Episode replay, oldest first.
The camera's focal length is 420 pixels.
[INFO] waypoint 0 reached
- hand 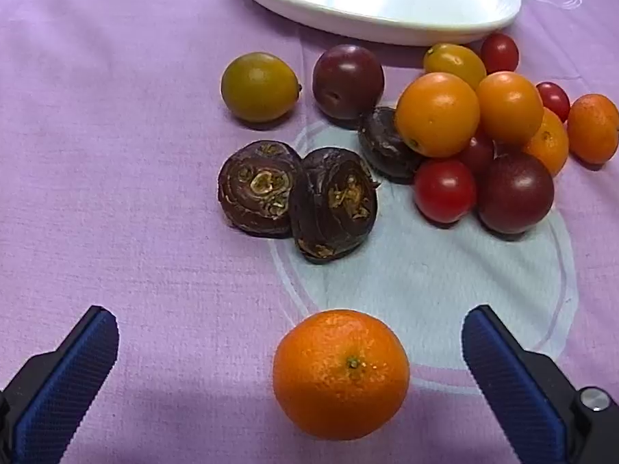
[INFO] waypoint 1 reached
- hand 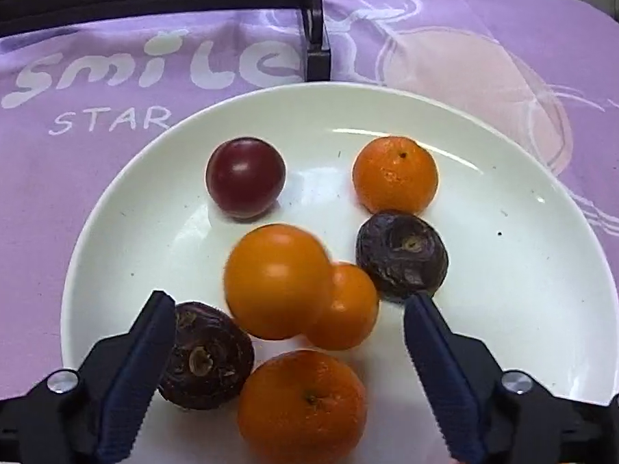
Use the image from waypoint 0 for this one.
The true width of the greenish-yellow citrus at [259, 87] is 4 centimetres.
